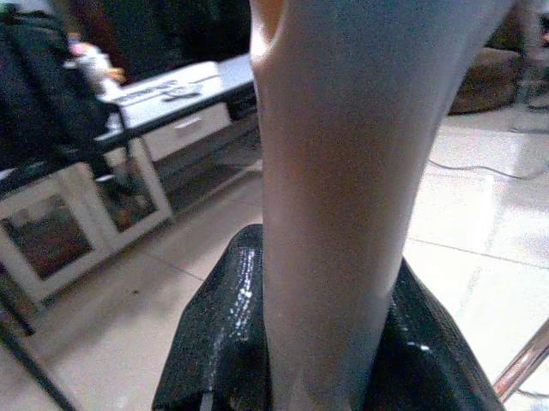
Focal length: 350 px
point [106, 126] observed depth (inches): 31.0
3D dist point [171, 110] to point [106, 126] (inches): 6.2
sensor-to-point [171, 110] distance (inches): 34.2
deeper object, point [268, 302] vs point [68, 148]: point [68, 148]
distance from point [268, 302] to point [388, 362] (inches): 0.9
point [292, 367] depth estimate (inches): 2.4
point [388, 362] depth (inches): 2.2
